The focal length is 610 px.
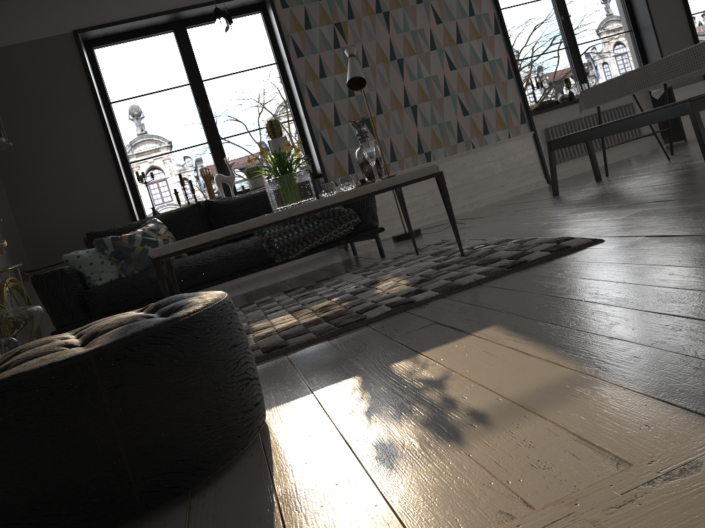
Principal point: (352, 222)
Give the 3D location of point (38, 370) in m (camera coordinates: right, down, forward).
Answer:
(-0.55, 0.26, 1.07)

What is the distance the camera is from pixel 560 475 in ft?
2.82

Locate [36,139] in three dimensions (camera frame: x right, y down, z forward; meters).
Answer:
(-2.77, -0.73, 5.35)

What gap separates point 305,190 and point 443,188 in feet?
2.34

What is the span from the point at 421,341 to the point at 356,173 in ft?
14.1

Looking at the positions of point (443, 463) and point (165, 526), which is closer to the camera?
point (443, 463)

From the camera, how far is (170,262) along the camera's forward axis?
3.40 metres

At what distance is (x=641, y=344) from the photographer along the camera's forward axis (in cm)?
126

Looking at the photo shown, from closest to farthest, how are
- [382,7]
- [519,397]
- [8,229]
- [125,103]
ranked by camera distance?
1. [519,397]
2. [8,229]
3. [382,7]
4. [125,103]

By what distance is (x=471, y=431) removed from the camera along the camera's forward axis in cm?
109

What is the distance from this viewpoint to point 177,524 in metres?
1.08

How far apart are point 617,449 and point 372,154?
2.53m

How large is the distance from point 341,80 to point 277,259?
2.58m

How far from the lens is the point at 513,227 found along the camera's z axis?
383 centimetres

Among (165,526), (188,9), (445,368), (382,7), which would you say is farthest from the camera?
(382,7)

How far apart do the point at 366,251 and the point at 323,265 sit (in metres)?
0.39

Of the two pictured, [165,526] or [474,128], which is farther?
[474,128]

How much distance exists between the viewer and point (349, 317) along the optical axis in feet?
7.83

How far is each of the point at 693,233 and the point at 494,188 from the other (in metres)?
4.24

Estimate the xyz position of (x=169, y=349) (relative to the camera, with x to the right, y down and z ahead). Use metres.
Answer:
(-0.35, 0.25, 1.18)

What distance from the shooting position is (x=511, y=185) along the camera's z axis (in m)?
6.38

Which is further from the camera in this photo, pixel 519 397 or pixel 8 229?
pixel 8 229

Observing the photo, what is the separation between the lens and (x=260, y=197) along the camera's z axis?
4662 millimetres
